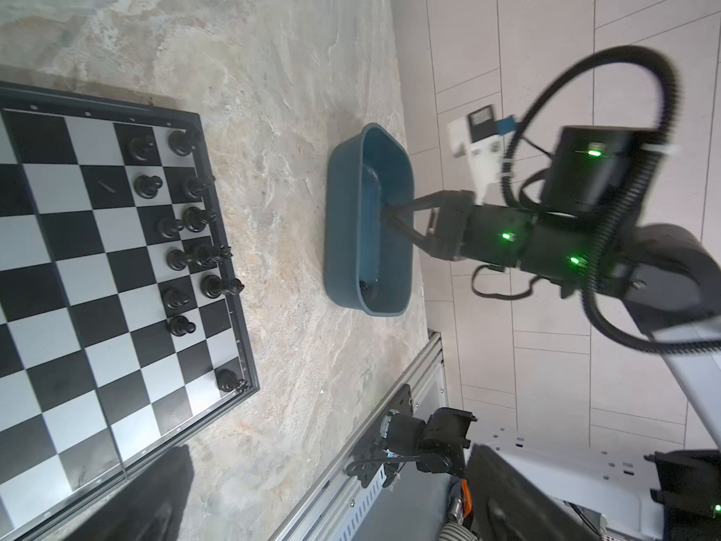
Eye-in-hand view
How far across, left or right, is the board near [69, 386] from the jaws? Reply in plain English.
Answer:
Close to 16.6 centimetres left.
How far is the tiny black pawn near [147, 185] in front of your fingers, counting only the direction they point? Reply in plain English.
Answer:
17.0 centimetres along the approach axis.
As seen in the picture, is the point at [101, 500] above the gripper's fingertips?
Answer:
No.
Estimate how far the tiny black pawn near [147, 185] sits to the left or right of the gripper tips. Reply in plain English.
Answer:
13.0 centimetres left, roughly.
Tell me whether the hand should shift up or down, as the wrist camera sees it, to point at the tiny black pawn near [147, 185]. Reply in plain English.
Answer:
In the picture, up.
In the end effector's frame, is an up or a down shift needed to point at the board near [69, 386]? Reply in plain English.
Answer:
Move the gripper down.
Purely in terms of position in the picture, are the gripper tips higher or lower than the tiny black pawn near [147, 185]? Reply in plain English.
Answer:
In the picture, the gripper tips appear lower than the tiny black pawn near [147, 185].
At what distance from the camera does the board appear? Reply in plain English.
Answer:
Depth: 19.5 centimetres.
